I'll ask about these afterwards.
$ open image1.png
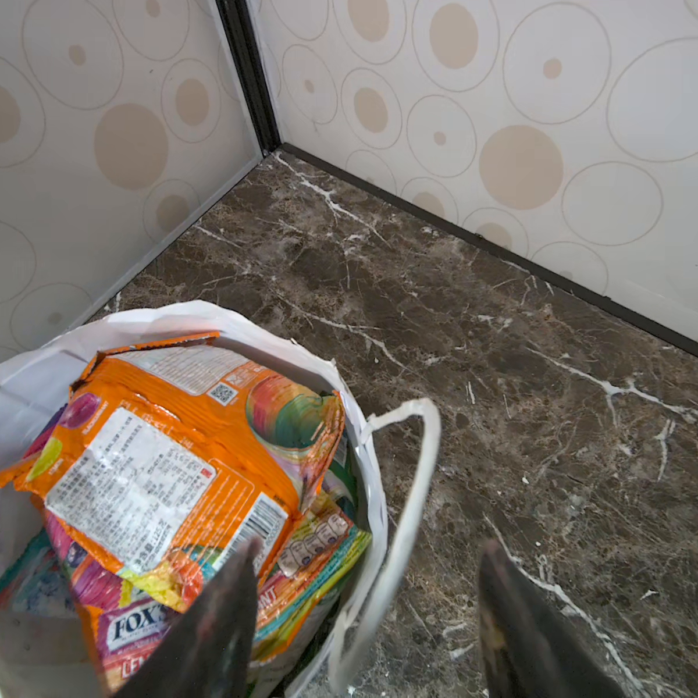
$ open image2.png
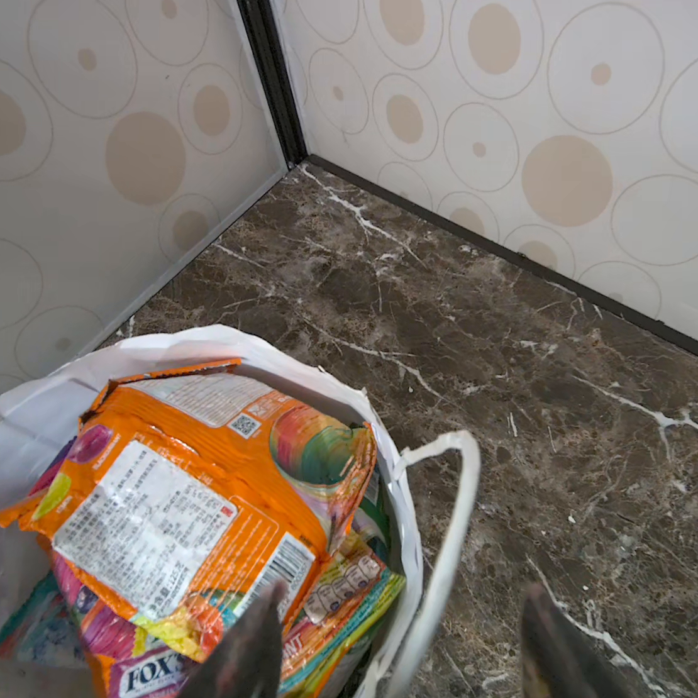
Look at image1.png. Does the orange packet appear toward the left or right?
left
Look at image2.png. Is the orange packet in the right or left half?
left
